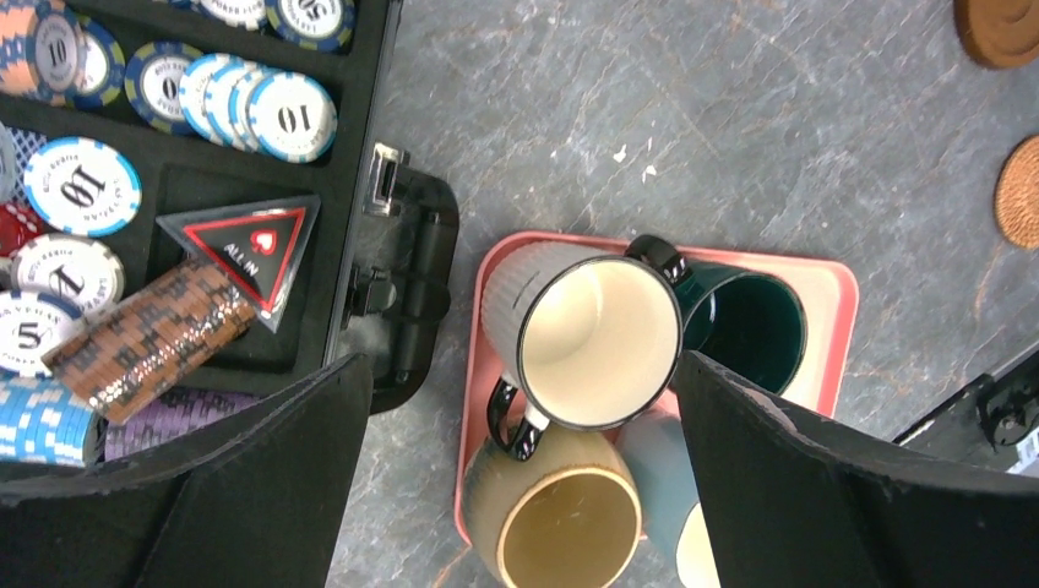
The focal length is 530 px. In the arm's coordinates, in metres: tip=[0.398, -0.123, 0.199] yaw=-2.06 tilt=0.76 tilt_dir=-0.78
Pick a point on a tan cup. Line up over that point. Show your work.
Tan cup: at (550, 507)
Spot straight below the gripper: (448, 284)
Gap right in the picture ≈ 0.063 m
Gap up in the picture ≈ -0.153 m
Picture right, in the arm's axes = (cos(yaw), sin(yaw)) = (cos(-2.06), sin(-2.06)) = (-0.470, -0.883)
Picture up, in the arm's axes = (-sin(yaw), cos(yaw)) = (0.883, -0.470)
Move = gap right · picture right + gap up · picture up = 0.063 · (-0.470, -0.883) + (-0.153) · (0.883, -0.470) = (-0.165, 0.016) m
New position = tip + move = (0.398, -0.123) + (-0.165, 0.016) = (0.233, -0.107) m
Distance to move = √((-0.165)² + 0.016²) = 0.166 m
Lined up to begin with (within 0.02 m)? 0.166 ≥ 0.02, so no
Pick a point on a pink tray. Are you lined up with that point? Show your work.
Pink tray: at (820, 281)
Spot straight below the gripper: (448, 284)
Gap right in the picture ≈ 0.293 m
Gap up in the picture ≈ -0.015 m
Picture right, in the arm's axes = (cos(yaw), sin(yaw)) = (cos(-2.06), sin(-2.06)) = (-0.470, -0.883)
Picture up, in the arm's axes = (-sin(yaw), cos(yaw)) = (0.883, -0.470)
Move = gap right · picture right + gap up · picture up = 0.293 · (-0.470, -0.883) + (-0.015) · (0.883, -0.470) = (-0.151, -0.252) m
New position = tip + move = (0.398, -0.123) + (-0.151, -0.252) = (0.247, -0.375) m
Distance to move = √((-0.151)² + (-0.252)²) = 0.294 m
Lined up (within 0.02 m)? 0.294 ≥ 0.02, so no
